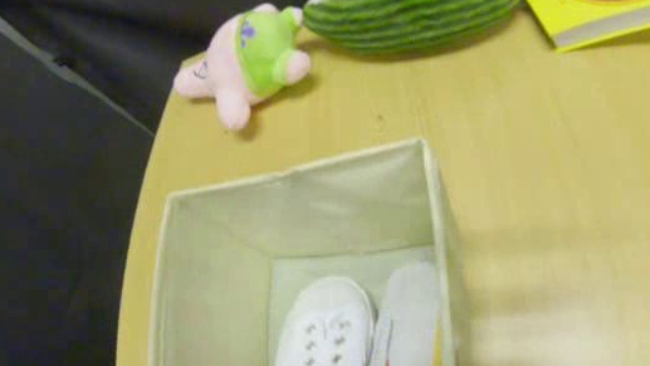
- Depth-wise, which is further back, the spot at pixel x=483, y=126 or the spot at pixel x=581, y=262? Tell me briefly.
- My answer is the spot at pixel x=483, y=126.
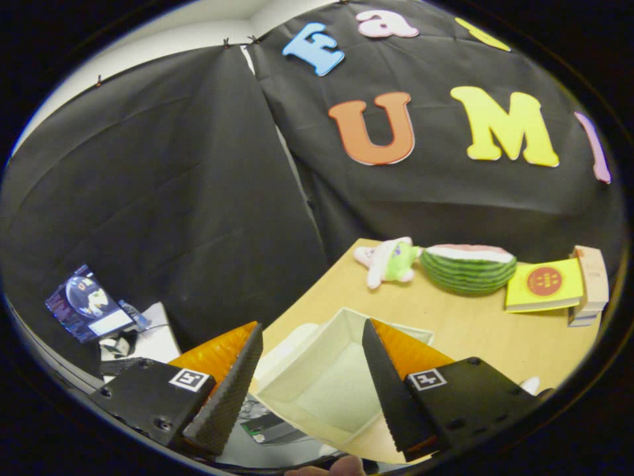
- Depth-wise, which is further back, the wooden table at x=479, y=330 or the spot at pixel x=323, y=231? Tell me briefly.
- My answer is the spot at pixel x=323, y=231.
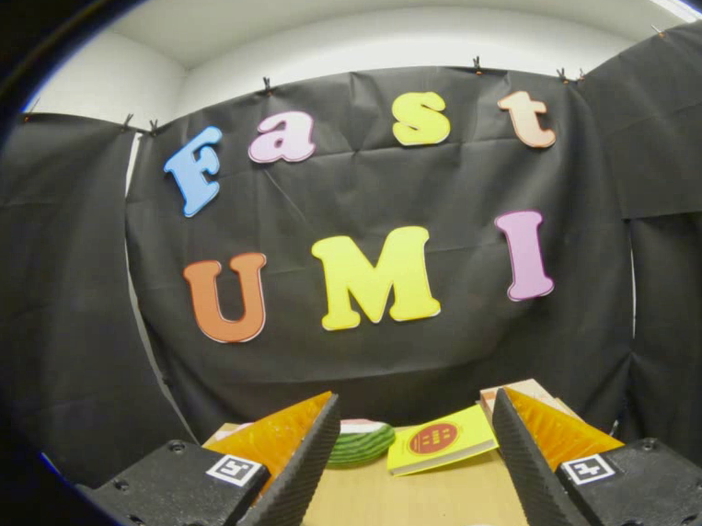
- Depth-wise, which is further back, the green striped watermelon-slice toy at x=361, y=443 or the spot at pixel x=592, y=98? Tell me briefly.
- My answer is the spot at pixel x=592, y=98.
